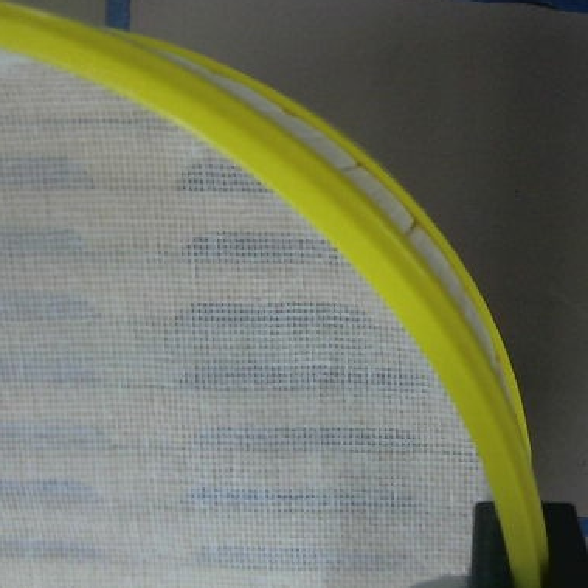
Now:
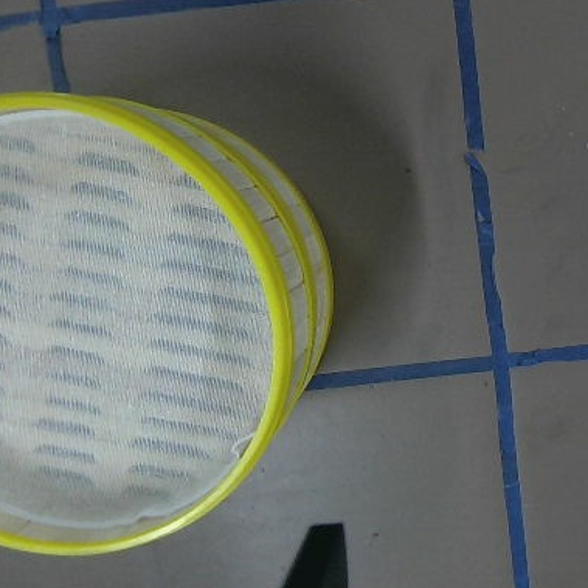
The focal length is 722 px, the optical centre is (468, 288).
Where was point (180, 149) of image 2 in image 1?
out of view
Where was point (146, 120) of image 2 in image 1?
out of view
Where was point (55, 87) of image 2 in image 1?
out of view
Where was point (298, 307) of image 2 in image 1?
out of view
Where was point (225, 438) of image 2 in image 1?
out of view
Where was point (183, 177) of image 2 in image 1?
out of view
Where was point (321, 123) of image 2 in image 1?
out of view
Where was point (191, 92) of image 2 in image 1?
out of view
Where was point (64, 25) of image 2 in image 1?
out of view
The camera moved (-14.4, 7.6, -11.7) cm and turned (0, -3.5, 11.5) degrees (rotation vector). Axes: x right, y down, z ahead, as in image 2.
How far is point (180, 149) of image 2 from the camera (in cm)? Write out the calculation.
Same point in image 1: out of view, so can't triangulate
Depth ~ 31.7 cm
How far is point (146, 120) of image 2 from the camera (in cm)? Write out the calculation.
Same point in image 1: out of view, so can't triangulate
Depth ~ 32.1 cm
